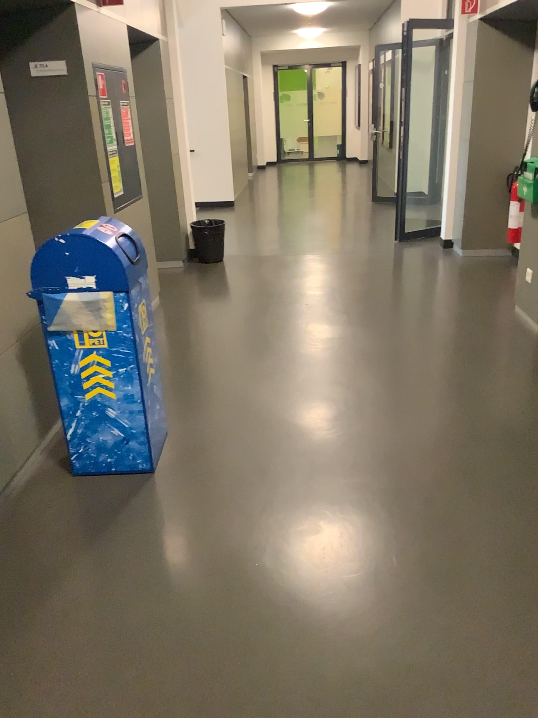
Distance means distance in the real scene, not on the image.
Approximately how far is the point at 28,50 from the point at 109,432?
2361 mm

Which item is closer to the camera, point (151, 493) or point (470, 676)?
point (470, 676)

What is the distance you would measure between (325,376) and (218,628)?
6.22 ft

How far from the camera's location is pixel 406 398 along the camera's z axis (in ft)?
10.6

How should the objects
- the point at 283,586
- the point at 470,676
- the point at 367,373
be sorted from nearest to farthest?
the point at 470,676
the point at 283,586
the point at 367,373

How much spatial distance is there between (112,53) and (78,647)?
3.43 meters

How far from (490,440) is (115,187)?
2.91 meters

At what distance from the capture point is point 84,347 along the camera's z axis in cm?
241

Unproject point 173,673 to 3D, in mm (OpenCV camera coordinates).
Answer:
(-268, 918, 1700)

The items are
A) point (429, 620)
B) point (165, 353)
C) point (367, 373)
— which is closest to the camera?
point (429, 620)

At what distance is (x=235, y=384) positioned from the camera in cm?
350

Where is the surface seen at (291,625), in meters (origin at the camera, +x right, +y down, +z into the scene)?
(0.07, 0.85, 1.84)

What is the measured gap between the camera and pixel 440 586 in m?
1.96

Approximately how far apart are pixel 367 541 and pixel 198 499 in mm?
717

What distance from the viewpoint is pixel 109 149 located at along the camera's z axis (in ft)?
12.7

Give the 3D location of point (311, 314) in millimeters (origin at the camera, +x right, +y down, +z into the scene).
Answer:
(332, -283, 4570)

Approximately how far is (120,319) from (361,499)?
1.23 meters

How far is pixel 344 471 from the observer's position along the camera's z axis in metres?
2.61

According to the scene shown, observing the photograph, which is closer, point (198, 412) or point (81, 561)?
point (81, 561)

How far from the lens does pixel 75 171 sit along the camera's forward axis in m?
3.76

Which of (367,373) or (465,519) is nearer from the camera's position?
(465,519)

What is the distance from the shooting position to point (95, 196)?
3.84 metres

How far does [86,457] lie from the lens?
263 cm
